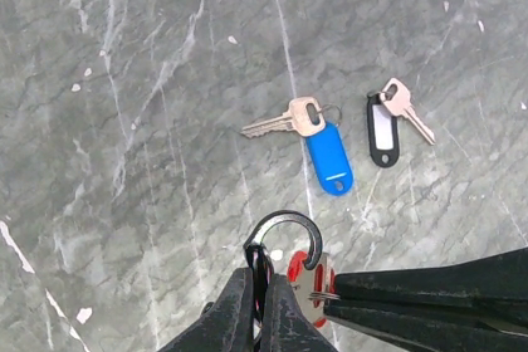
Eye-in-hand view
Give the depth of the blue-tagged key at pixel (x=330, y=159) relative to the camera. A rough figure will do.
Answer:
31cm
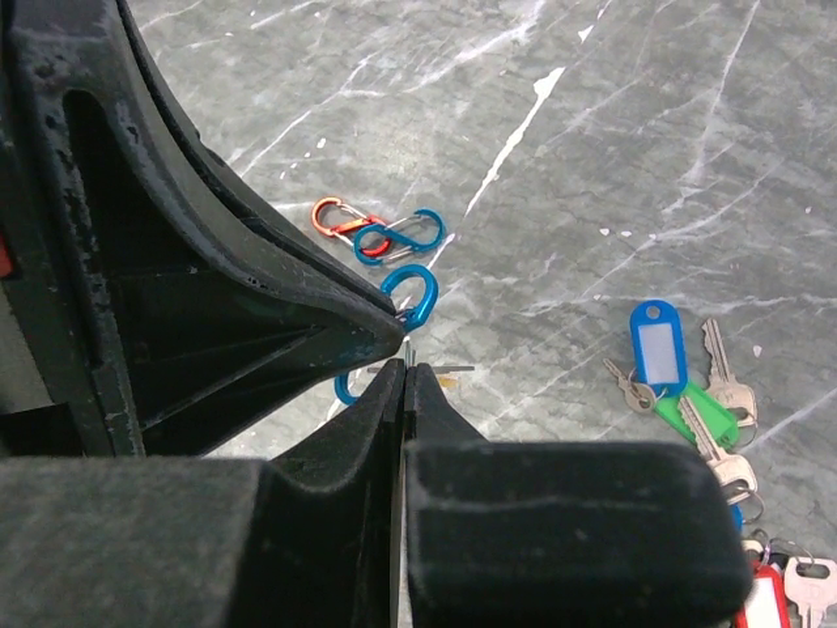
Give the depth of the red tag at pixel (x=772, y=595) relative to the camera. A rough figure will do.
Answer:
23cm
